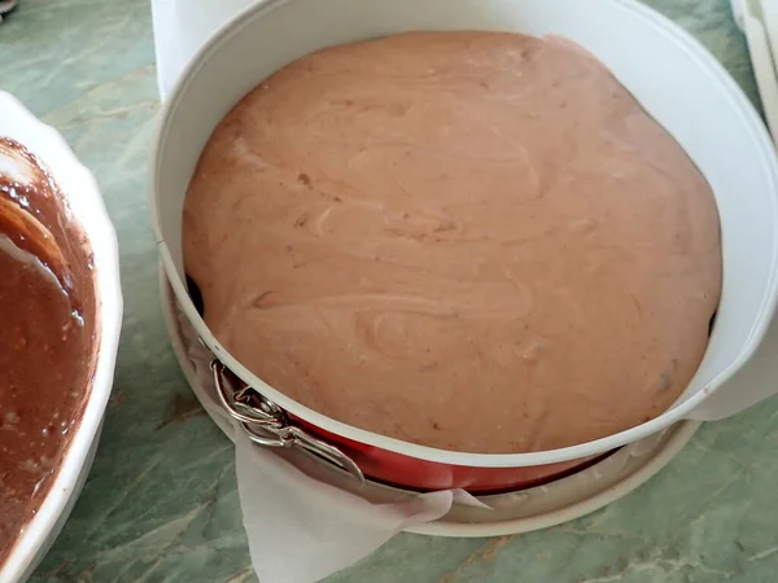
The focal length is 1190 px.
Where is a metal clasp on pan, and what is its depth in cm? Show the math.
Position in the image: (272, 422)
Edge pixels: (210, 368), (363, 481)
Apparent size = sqrt((363 - 210)**2 + (481 - 368)**2) = 190 px
Real size ~ 7.3 cm
Depth = focal length * real size / apparent size = 1190 * 7.3 / 190 = 45.7 cm
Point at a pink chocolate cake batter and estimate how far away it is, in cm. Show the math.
Position in the image: (457, 242)
Edge pixels: (188, 192), (717, 293)
Apparent size = sqrt((717 - 188)**2 + (293 - 192)**2) = 539 px
Real size ~ 23.5 cm
Depth = focal length * real size / apparent size = 1190 * 23.5 / 539 = 51.9 cm
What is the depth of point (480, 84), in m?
0.58
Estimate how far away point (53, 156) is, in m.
0.45
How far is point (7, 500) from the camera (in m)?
0.42
